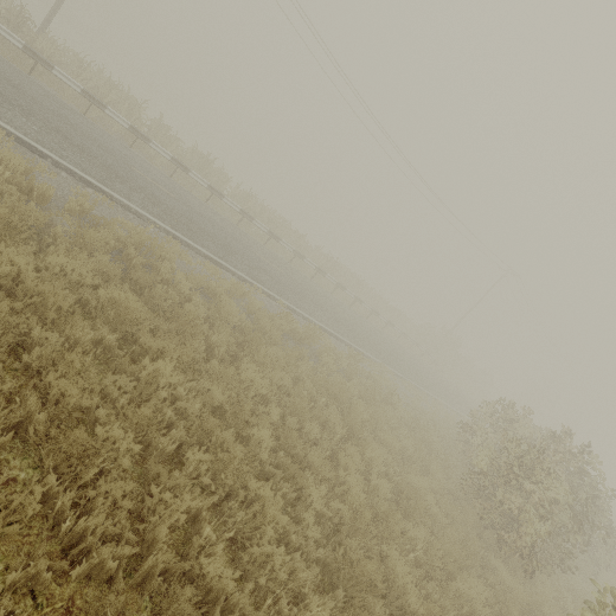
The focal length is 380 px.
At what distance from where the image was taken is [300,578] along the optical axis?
172 inches

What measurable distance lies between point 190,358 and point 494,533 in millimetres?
9459

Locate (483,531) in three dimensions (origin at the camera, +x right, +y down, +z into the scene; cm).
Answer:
(441, 560, 986)

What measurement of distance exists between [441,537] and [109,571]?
669 cm

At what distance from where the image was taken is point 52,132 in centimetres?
1005

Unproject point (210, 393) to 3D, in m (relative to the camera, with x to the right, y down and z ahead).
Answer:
(-1.55, 1.34, 6.01)

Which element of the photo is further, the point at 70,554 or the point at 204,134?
the point at 204,134

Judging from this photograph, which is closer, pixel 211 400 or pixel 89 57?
pixel 211 400

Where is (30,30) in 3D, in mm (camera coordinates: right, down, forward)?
(-11120, -11128, 14505)

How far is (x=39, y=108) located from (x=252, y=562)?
13014 mm

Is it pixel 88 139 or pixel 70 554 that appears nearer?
pixel 70 554

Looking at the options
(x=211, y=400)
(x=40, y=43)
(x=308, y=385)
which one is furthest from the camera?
(x=40, y=43)

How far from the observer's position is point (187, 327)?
6.66 meters

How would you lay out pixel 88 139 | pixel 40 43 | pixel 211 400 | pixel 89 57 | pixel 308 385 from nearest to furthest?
pixel 211 400
pixel 308 385
pixel 88 139
pixel 40 43
pixel 89 57

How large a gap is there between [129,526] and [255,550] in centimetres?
139

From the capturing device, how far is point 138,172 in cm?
1301

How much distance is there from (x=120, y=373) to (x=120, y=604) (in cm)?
287

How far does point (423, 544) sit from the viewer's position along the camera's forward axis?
6361 millimetres

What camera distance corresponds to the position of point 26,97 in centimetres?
1064

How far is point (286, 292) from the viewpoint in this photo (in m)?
15.1

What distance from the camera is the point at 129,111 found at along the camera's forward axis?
16856mm
